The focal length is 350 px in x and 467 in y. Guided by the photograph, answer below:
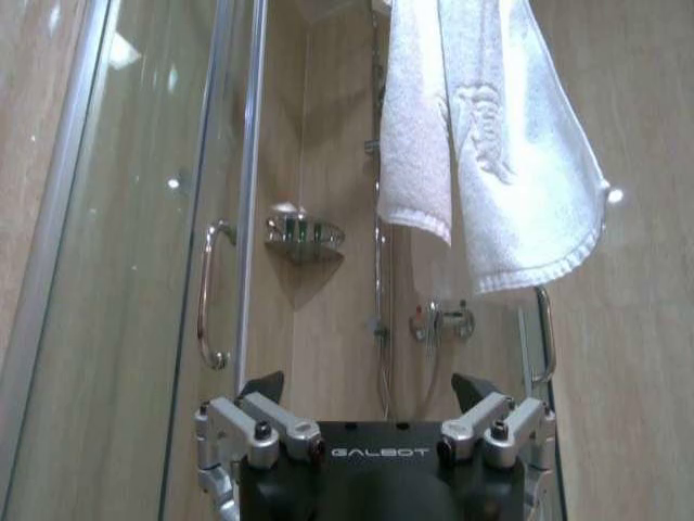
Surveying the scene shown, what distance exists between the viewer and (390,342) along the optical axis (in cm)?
114.9

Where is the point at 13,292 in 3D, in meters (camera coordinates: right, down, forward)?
(-0.576, 0.027, 0.589)

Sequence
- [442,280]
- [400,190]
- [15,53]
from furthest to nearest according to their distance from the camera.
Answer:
[15,53] → [442,280] → [400,190]

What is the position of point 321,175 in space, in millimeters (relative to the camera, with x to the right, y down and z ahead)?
(-127, -279, 1385)

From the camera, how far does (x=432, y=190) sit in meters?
0.414

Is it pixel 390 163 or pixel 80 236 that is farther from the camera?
pixel 80 236

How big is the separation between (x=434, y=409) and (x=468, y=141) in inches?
29.01

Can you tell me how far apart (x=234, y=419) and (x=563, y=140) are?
463mm

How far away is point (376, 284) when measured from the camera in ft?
3.953

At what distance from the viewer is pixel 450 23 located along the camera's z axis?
18.89 inches

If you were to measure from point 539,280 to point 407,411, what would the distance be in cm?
74.5

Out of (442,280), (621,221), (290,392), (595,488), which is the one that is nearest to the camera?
(442,280)

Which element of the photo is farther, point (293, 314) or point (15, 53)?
point (293, 314)

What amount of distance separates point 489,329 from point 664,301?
1.362 feet

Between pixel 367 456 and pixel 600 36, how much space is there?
52.78 inches

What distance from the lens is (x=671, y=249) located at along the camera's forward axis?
2.961 feet

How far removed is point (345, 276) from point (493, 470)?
1149 mm

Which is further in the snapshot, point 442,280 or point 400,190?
point 442,280

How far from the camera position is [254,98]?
536mm

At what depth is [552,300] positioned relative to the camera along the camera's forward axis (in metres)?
0.990

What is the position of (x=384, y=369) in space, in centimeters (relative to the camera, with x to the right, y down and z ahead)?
(9.8, 23.9, 113.8)

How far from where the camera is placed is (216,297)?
0.458 m

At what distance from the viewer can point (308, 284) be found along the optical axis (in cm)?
133.0
